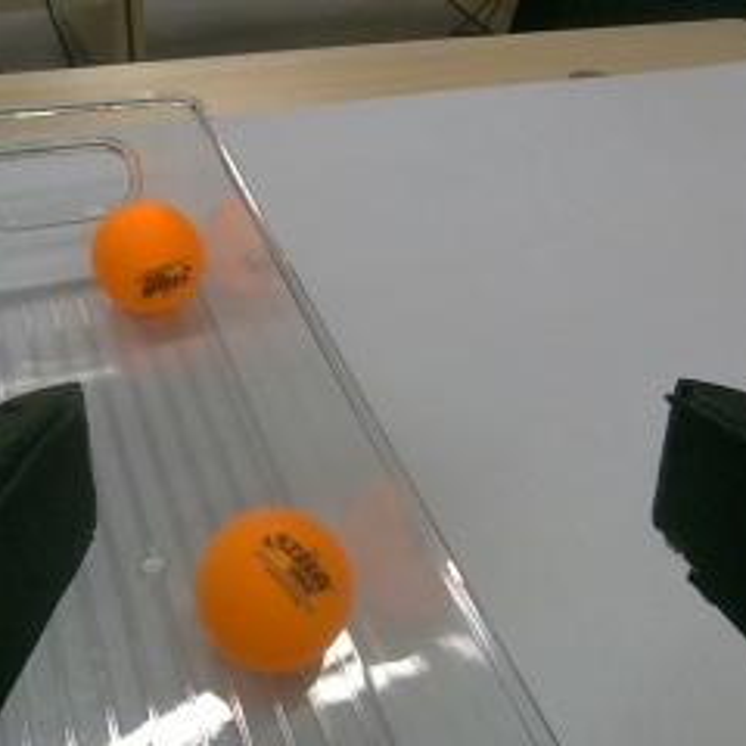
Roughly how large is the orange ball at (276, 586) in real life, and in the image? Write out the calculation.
Real span ≈ 3.8 cm
Edges: (217, 646), (331, 532)
Span in pixels = √((331 - 217)² + (646 - 532)²) = 161 px
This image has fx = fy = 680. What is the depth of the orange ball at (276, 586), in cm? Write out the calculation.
Distance from the camera = focal length · real span / span in pixels = 680 · 3.8 / 161 = 16.0 cm
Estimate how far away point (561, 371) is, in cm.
26.9
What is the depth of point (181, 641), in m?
0.186
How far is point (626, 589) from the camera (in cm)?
21.4
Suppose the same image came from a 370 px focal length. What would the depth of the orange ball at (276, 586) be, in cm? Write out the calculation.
Distance from the camera = focal length · real span / span in pixels = 370 · 3.8 / 161 = 8.7 cm
